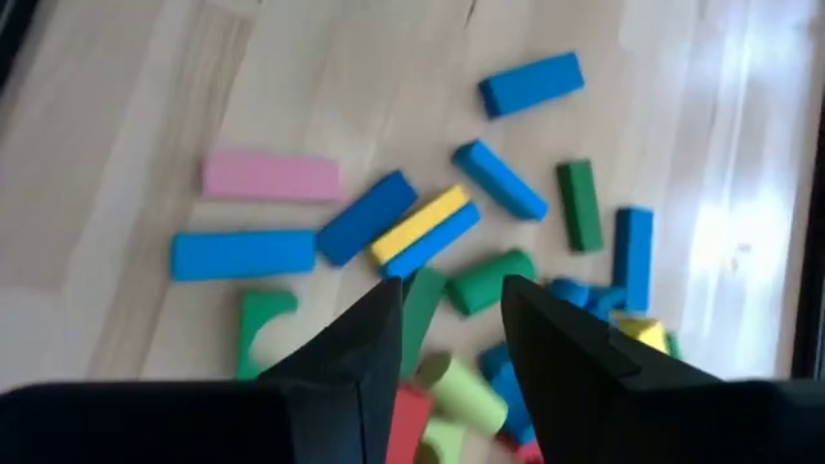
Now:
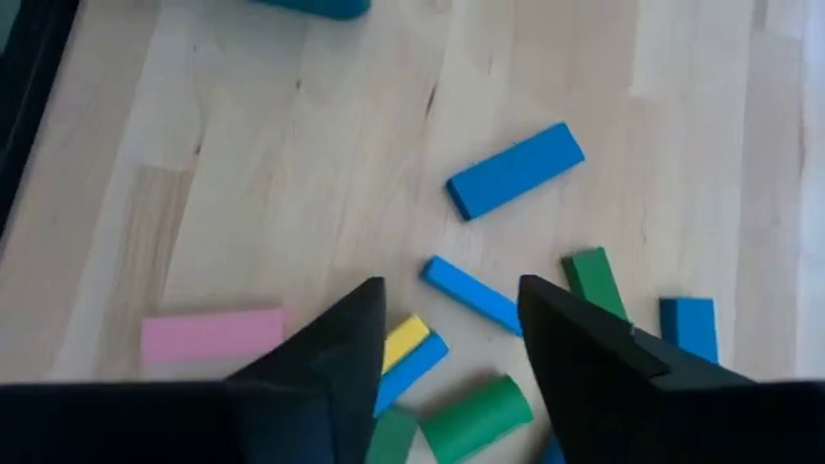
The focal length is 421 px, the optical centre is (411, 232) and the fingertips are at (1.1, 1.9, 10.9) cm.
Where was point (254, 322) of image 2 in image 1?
[315, 172]
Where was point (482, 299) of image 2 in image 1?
[508, 182]
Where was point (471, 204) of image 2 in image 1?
[503, 101]
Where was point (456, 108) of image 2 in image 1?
[493, 20]
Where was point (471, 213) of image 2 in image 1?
[500, 110]
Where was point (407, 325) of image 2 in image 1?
[451, 193]
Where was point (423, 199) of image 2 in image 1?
[460, 92]
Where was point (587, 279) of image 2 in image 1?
[579, 181]
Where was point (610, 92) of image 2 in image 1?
[606, 36]
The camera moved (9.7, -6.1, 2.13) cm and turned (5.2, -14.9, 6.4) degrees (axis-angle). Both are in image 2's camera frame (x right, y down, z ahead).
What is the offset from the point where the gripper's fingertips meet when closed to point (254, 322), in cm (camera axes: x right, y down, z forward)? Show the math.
Same point in image 1: (315, 172)
Lens distortion: small
Corrected for the turn = (315, 172) rotated by (-5.2, 14.9, -6.4) degrees = (423, 216)
Disparity in x = 423 − 254 = 169 px
Pixels from centre = 423 − 411 = 12 px
Depth = (focal length × move right − pixels from centre × move ahead) ÷ disparity = (421 × 9.7 − 12 × 2.13) ÷ 169 = (4083.7 − 25.56) ÷ 169 = 4058.14 ÷ 169 = 24.0 cm
Right of the camera = (x − centre x) × depth ÷ focal length = (254 − 411) × 24.0 ÷ 421 = -9.0 cm
Down from the camera = (y − centre y) × depth ÷ focal length = (322 − 232) × 24.0 ÷ 421 = 5.1 cm
Offset = (right, down, depth) − fingertips = (-9.0, 5.1, 24.0) − (1.1, 1.9, 10.9) = (-10.1, 3.2, 13.1) cm
Between the fingers? no
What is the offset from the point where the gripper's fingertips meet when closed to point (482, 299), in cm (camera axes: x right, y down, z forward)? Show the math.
Same point in image 1: (508, 182)
Lens distortion: small
Corrected for the turn = (508, 182) rotated by (-5.2, 14.9, -6.4) degrees = (627, 200)
Disparity in x = 627 − 482 = 145 px
Pixels from centre = 627 − 411 = 216 px
Depth = (focal length × move right − pixels from centre × move ahead) ÷ disparity = (421 × 9.7 − 216 × 2.13) ÷ 145 = (4083.7 − 460.08) ÷ 145 = 3623.62 ÷ 145 = 25.0 cm
Right of the camera = (x − centre x) × depth ÷ focal length = (482 − 411) × 25.0 ÷ 421 = 4.2 cm
Down from the camera = (y − centre y) × depth ÷ focal length = (299 − 232) × 25.0 ÷ 421 = 4.0 cm
Offset = (right, down, depth) − fingertips = (4.2, 4.0, 25.0) − (1.1, 1.9, 10.9) = (3.1, 2.1, 14.1) cm
Between the fingers? no
